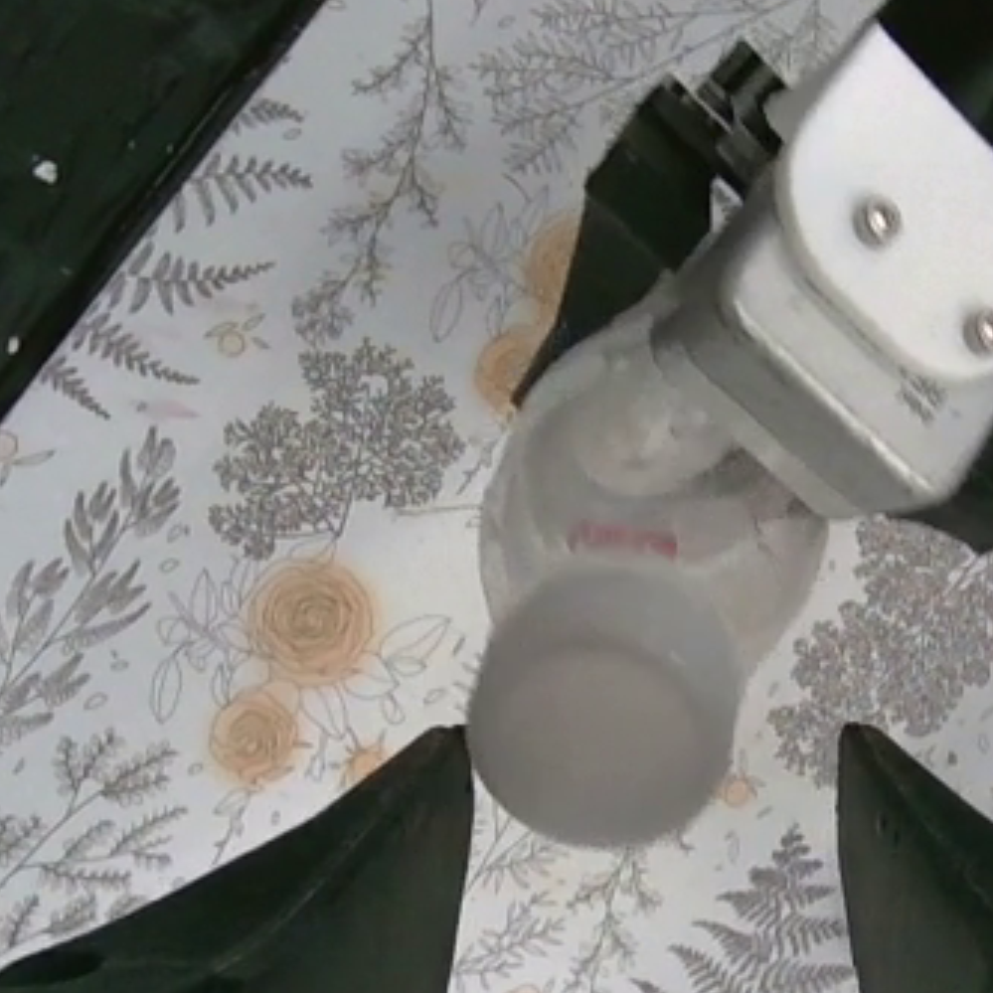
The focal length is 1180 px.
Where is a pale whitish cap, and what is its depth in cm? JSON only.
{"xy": [606, 702], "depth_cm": 13.5}
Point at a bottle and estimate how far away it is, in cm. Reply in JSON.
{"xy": [651, 562], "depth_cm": 13.7}
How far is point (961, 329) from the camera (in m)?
0.146
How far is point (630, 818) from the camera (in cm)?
13.9
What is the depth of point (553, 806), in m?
0.139
